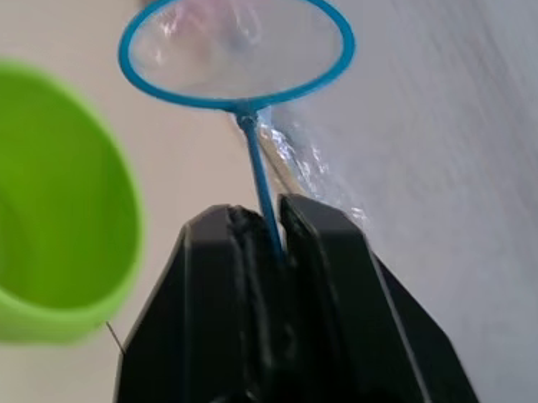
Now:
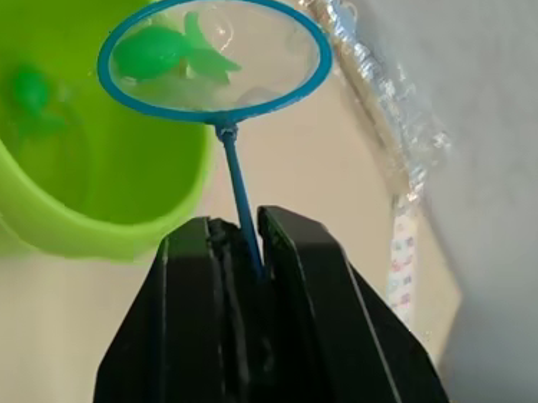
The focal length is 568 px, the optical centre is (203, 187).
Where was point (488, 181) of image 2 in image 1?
hidden
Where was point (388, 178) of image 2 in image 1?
hidden
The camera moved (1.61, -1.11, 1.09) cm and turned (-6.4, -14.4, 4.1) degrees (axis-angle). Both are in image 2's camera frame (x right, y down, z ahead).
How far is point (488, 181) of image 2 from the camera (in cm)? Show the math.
Match in image 1: hidden, so can't triangulate
Depth by eye: about 66.8 cm
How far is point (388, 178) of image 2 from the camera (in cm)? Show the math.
Match in image 1: hidden, so can't triangulate
Depth by eye: about 60.6 cm
